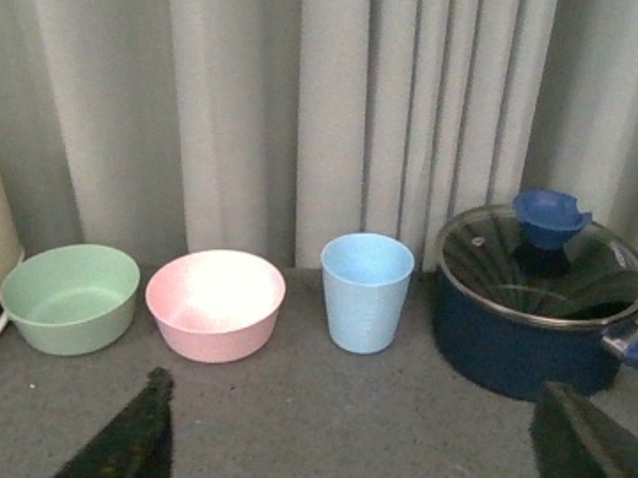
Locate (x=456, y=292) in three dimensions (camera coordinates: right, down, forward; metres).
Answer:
(0.103, 0.041, 0.540)

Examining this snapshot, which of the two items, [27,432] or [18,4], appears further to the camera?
[18,4]

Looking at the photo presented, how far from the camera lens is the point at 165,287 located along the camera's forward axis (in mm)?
610

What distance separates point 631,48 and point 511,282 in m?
0.209

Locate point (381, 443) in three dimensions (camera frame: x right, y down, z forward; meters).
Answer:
(0.045, 0.147, 0.507)

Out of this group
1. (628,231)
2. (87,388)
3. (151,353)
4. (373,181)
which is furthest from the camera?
(628,231)

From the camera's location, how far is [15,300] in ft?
1.932

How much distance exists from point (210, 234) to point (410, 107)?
8.53 inches

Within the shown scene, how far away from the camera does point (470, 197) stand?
63.9 centimetres

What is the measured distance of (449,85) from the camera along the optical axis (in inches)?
22.65

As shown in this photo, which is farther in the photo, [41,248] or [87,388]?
[41,248]

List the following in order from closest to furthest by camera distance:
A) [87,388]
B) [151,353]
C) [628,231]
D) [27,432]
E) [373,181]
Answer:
1. [27,432]
2. [87,388]
3. [151,353]
4. [373,181]
5. [628,231]

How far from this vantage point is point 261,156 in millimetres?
631

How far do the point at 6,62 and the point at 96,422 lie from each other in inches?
12.94

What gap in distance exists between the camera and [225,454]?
1.621 feet

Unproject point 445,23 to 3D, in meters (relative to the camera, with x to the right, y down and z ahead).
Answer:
(0.097, -0.165, 0.547)

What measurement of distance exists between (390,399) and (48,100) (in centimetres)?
39.7

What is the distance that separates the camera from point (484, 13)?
54.6 cm

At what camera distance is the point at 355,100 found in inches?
22.84

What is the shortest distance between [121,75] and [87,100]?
36 mm

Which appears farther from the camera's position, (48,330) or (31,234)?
(31,234)

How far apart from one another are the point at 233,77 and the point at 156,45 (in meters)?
0.078

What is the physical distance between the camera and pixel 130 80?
0.607 meters
